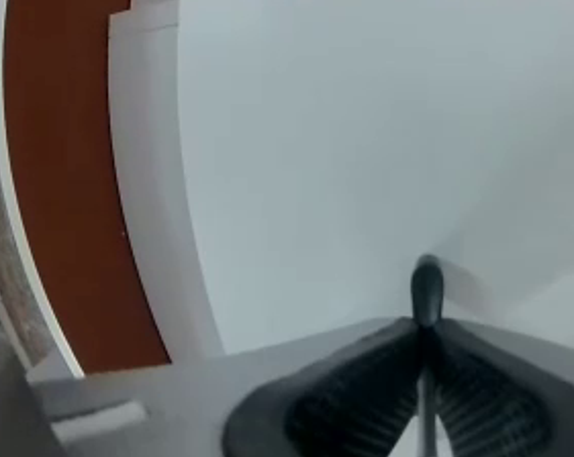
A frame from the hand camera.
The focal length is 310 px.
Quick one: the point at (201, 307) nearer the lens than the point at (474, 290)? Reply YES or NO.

NO

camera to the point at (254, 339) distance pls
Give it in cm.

12.9 centimeters

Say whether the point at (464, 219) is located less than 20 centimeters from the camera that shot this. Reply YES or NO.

YES

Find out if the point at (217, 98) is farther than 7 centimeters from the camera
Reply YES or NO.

YES

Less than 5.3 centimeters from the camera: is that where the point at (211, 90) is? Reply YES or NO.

NO

